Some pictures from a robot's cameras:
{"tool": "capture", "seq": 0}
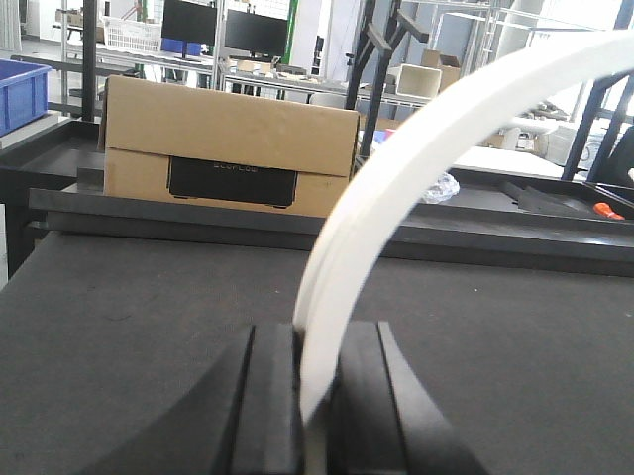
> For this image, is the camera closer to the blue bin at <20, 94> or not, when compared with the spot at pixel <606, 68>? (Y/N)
N
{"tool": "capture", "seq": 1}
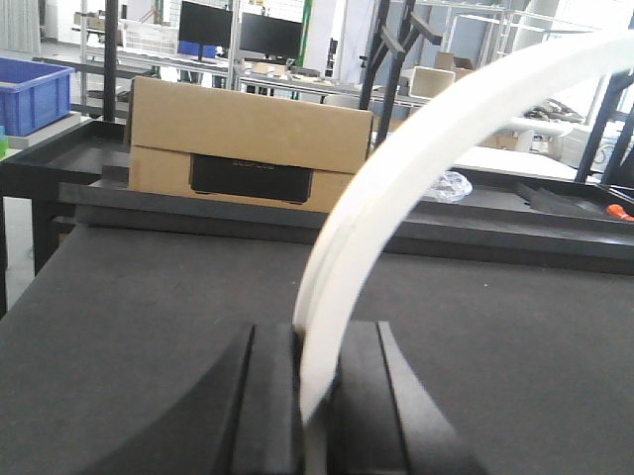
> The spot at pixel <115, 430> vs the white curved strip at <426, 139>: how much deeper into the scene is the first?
Roughly 0.423 m farther from the camera.
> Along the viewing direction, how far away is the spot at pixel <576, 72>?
It's 0.086 m away.
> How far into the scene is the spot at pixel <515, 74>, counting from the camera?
0.085 m from the camera.
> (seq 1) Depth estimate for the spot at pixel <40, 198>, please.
It's 1.247 m away.
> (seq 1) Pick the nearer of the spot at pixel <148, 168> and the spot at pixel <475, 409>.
Pretty sure it's the spot at pixel <475, 409>.
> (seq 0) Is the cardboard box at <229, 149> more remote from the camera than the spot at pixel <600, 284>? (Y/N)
N
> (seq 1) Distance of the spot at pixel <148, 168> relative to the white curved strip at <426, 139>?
approx 0.898 m
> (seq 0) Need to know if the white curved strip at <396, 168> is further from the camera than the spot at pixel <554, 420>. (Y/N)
N
